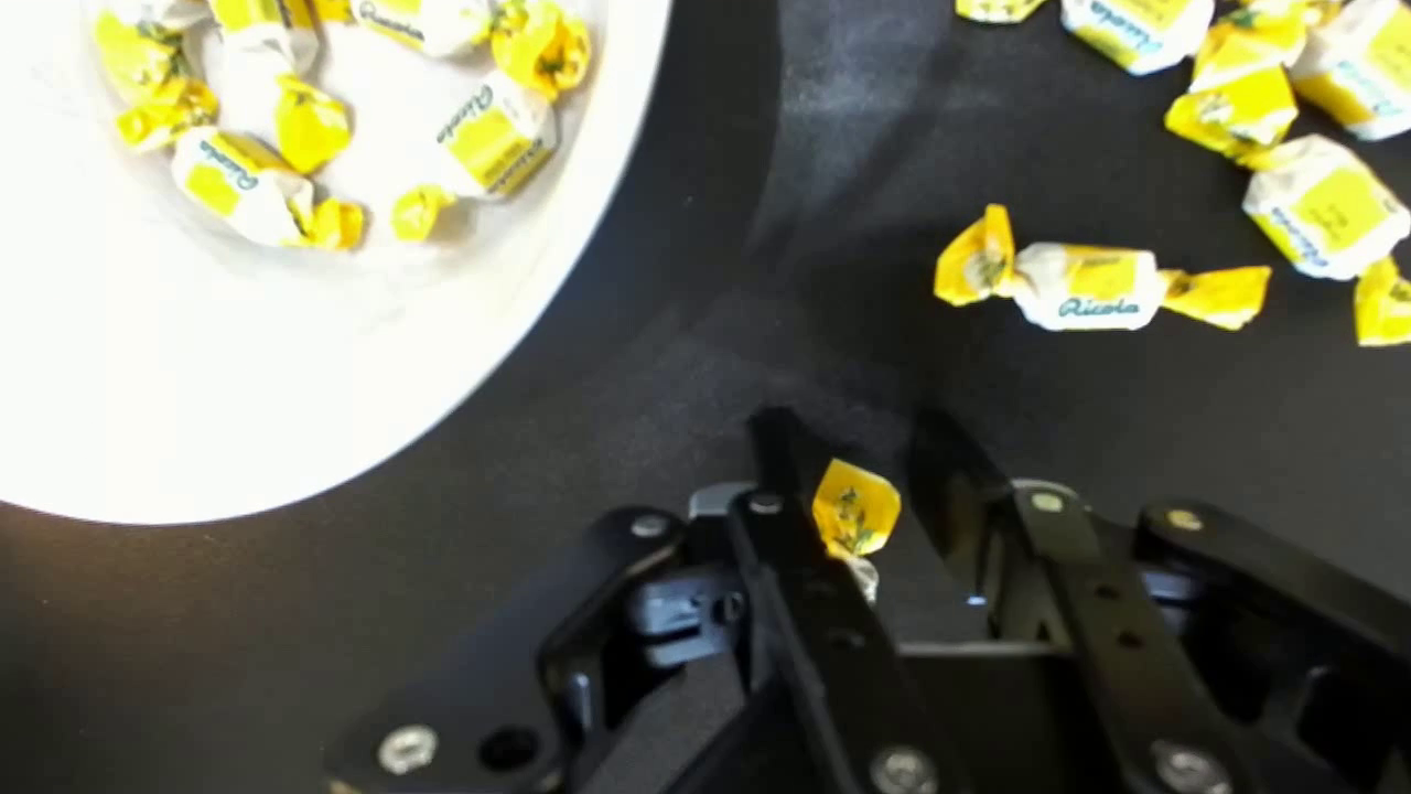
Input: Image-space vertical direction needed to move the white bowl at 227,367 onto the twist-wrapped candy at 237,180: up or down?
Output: up
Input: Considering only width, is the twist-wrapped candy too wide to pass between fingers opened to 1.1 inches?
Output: no
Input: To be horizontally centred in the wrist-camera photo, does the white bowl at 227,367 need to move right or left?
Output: right
